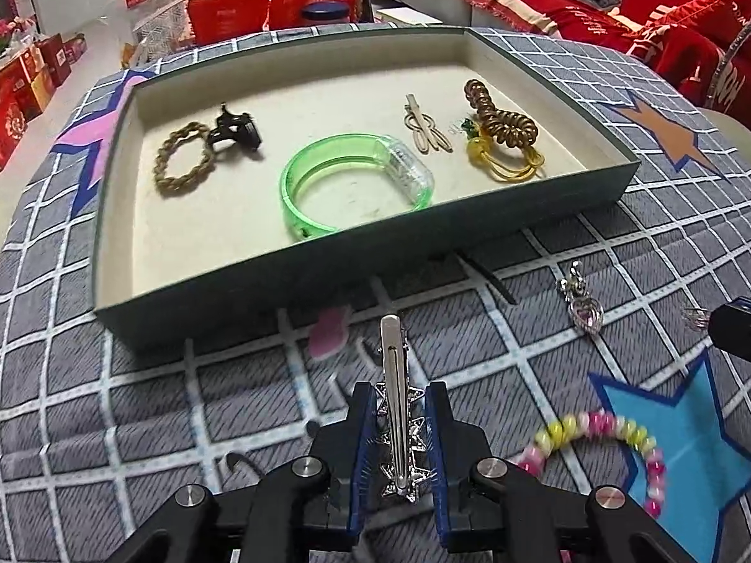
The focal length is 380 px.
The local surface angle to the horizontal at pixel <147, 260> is 1°.
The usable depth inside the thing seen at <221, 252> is 3.3 cm.
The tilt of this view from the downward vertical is 35°.
